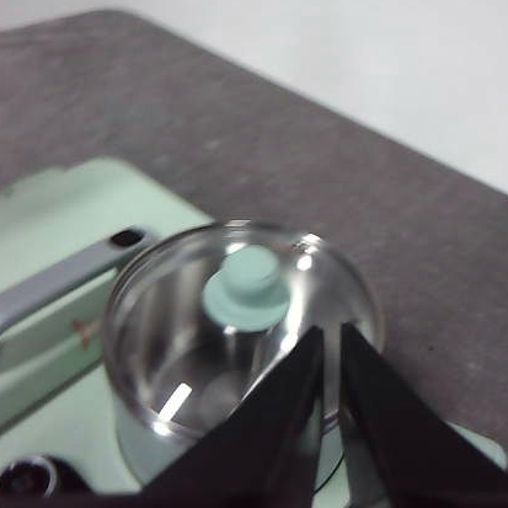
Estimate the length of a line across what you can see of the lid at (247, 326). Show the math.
Physical size ~ 15.7 cm
Endpoints: (103, 341), (381, 314)
Size in the image = sqrt((381 - 103)**2 + (341 - 314)**2) = 279 px
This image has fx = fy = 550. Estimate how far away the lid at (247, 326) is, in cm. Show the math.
Depth = focal length * physical size / size in the image = 550 * 15.7 / 279 = 30.9 cm
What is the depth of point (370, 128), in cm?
80.8
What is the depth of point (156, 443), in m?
0.275
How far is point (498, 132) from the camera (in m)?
0.699
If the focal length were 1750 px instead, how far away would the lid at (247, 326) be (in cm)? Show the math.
Depth = focal length * physical size / size in the image = 1750 * 15.7 / 279 = 98.5 cm
